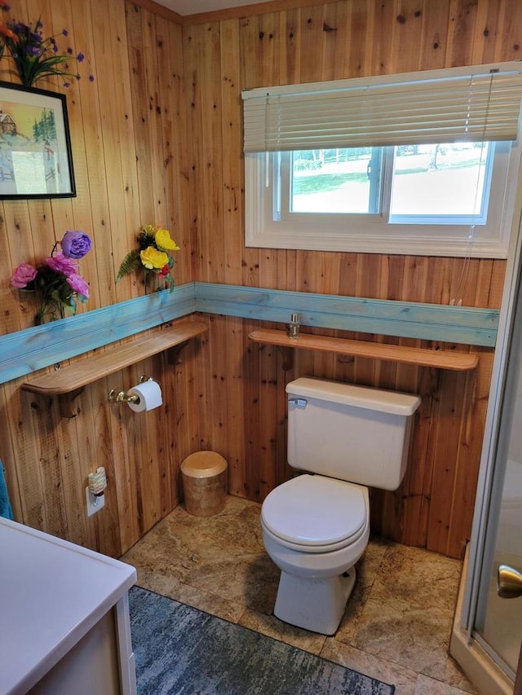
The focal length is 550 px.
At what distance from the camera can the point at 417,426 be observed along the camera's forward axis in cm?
237

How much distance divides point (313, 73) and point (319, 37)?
5.1 inches

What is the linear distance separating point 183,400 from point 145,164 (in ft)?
3.73

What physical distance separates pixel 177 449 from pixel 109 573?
163cm

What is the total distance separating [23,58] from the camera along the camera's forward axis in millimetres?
1684

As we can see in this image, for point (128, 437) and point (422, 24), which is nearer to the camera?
point (422, 24)

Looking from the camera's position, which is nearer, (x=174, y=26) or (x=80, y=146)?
(x=80, y=146)

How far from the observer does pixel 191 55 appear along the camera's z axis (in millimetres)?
2418

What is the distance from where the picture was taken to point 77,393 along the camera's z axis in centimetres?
204

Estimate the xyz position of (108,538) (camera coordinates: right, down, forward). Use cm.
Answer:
(-65, 82, 234)

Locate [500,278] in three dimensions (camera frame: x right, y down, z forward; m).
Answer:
(0.90, -0.26, 2.07)

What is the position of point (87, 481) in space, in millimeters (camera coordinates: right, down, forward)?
(-688, 534, 2178)

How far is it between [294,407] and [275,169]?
1.05 meters

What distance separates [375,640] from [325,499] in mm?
530

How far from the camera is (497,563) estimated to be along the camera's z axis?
5.57 feet

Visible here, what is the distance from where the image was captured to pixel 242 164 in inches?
95.7

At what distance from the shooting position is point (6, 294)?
5.73ft

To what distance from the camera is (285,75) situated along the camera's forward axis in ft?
7.35

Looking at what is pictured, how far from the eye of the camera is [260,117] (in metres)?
2.31

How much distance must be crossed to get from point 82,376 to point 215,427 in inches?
42.1
